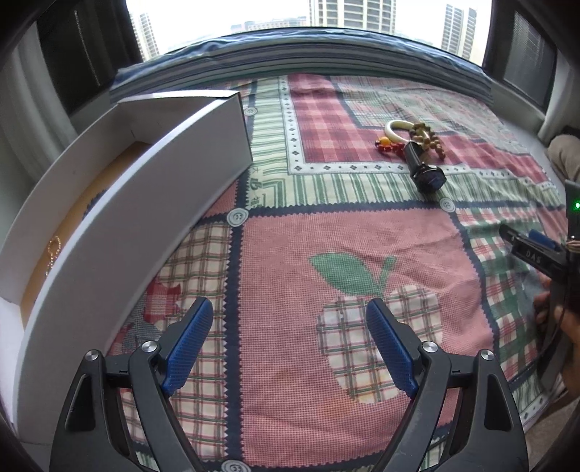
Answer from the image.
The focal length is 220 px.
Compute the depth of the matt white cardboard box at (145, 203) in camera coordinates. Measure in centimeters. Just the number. 15.8
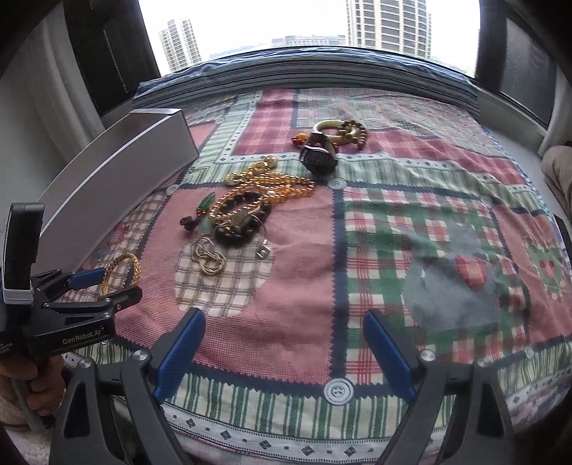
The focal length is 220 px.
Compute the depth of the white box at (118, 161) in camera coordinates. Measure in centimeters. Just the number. 24.0
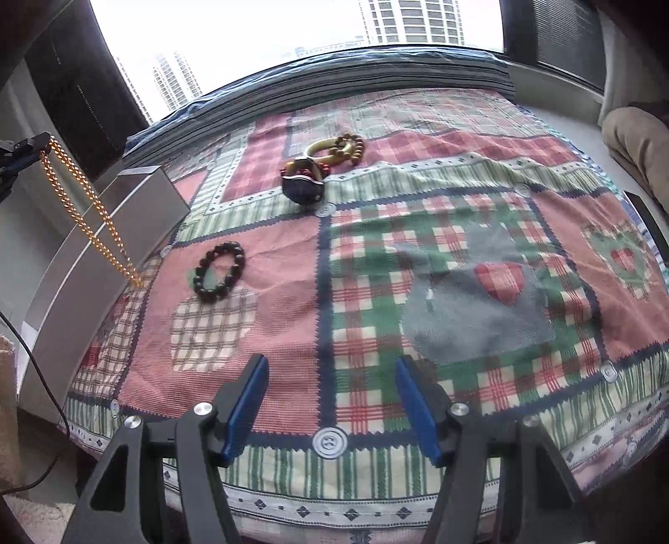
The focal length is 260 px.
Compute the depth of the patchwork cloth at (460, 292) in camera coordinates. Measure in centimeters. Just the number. 18.8
